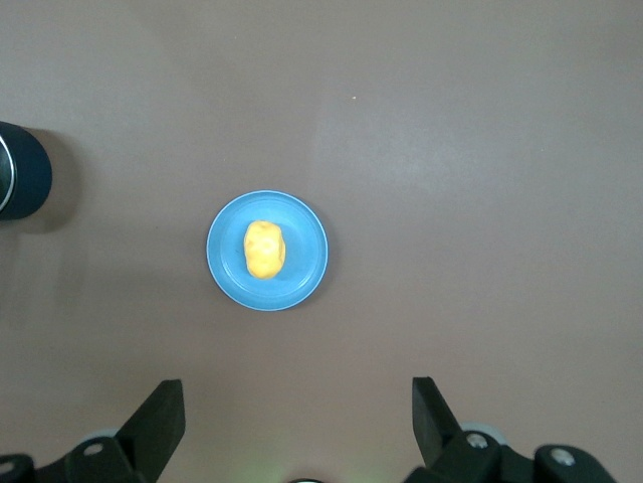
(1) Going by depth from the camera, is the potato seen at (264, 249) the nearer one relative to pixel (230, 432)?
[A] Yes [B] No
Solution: [A]
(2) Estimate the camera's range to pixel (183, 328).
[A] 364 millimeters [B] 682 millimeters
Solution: [B]
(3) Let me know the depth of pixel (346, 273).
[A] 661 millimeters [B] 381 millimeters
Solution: [A]
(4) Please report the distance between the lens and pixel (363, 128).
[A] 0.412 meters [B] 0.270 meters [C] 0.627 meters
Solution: [C]
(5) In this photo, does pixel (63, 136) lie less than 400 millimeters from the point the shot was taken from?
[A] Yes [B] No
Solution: [B]
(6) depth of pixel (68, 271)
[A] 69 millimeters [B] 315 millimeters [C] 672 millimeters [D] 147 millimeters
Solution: [C]
